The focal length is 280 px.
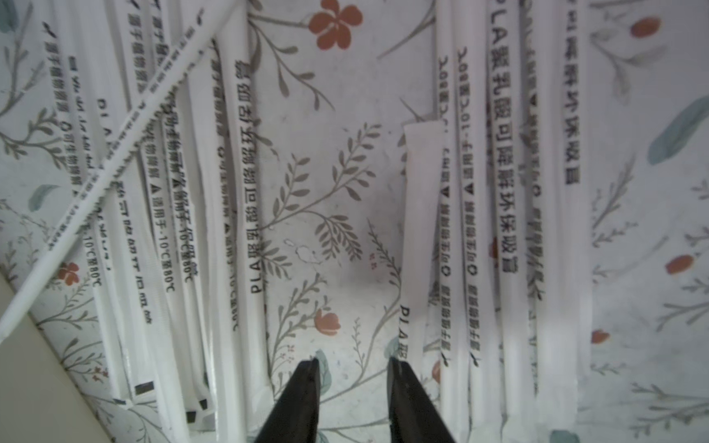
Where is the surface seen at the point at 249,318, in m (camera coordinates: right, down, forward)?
(-0.049, 0.042, 0.128)

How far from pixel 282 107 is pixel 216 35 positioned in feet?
0.110

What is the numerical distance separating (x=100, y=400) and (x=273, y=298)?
5.21 inches

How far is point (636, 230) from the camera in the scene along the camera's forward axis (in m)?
0.101

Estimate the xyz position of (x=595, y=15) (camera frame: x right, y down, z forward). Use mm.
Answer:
(79, -63, 92)

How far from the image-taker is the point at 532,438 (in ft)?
0.396

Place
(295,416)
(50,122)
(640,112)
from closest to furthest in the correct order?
(295,416) < (640,112) < (50,122)

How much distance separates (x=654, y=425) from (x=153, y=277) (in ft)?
0.721

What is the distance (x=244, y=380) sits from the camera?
0.438 feet

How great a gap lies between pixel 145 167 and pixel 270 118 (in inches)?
2.38

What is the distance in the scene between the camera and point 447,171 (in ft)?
0.337

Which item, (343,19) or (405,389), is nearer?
(405,389)

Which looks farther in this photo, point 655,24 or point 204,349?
point 204,349

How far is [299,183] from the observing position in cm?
11.8

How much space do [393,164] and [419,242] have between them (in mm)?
30

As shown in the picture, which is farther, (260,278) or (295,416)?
(260,278)

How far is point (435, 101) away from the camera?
0.343 ft

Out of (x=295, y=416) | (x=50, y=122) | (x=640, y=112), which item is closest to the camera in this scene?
(x=295, y=416)

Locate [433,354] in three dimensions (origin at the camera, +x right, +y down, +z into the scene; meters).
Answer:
(0.035, 0.055, 0.124)

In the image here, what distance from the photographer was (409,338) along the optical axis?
0.379ft

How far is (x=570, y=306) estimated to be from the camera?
4.05 inches

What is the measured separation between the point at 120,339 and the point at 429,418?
165 mm

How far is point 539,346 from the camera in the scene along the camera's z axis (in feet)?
0.363
